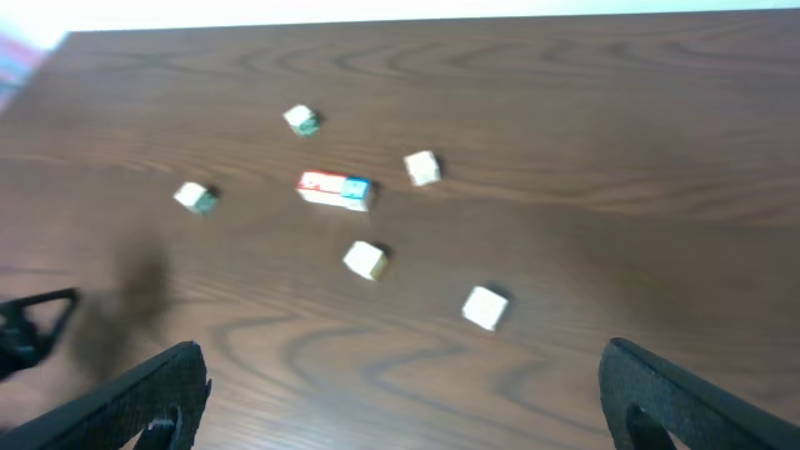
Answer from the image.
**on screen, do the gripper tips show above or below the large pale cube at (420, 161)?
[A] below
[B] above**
A

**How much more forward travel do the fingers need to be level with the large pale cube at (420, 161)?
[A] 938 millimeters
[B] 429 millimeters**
B

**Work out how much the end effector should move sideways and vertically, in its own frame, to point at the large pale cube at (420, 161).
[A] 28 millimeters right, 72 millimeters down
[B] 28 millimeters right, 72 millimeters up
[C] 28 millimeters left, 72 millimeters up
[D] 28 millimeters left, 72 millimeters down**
A

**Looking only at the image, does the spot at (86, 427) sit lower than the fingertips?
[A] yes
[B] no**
A

